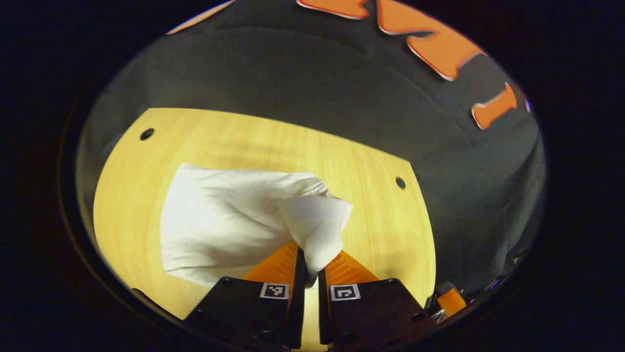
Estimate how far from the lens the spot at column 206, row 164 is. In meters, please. 0.304 m from the camera.
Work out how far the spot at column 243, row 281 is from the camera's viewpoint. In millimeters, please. Somewhere near 66 mm.
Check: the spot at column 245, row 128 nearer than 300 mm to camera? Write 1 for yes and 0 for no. 0
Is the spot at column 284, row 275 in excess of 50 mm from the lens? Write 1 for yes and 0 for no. 1
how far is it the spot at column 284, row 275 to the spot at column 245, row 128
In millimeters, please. Somewhere around 417 mm.
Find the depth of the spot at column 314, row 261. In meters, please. It's roughly 0.098 m from the lens.
